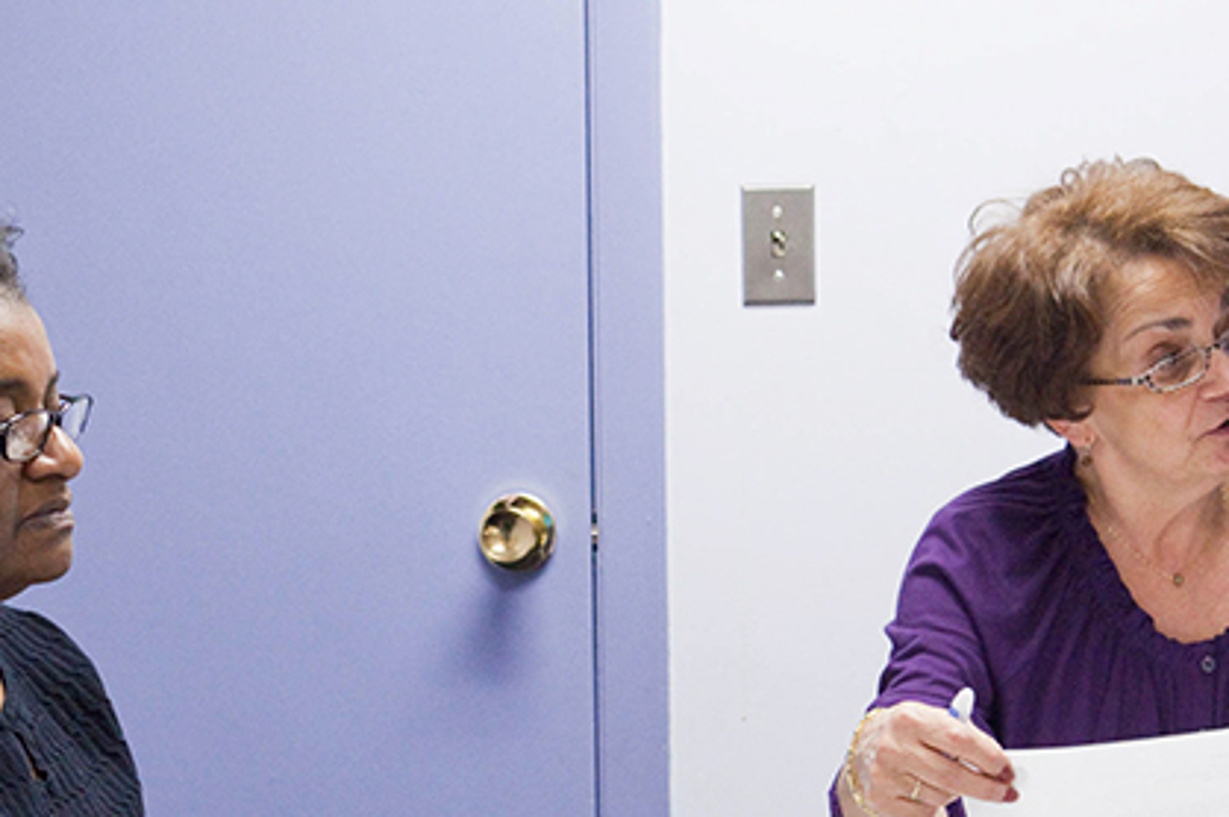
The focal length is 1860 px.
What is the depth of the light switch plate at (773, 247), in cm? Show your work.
Opposite edges: (778, 187), (779, 307)
Physical span ≈ 16.2 cm
Apparent span = √((779 − 778)² + (307 − 187)²) = 120 px
Depth = focal length × physical span ÷ apparent span = 1860 × 16.2 ÷ 120 = 251.1 cm
